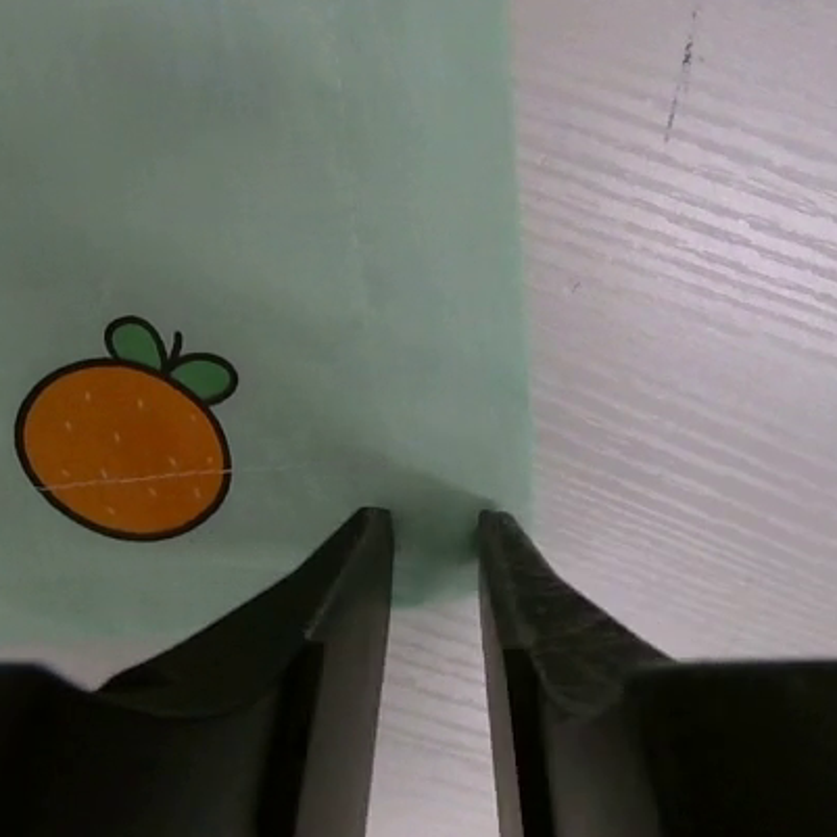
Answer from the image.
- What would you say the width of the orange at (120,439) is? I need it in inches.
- Around 1.4in
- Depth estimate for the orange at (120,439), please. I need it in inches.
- Around 5.4in
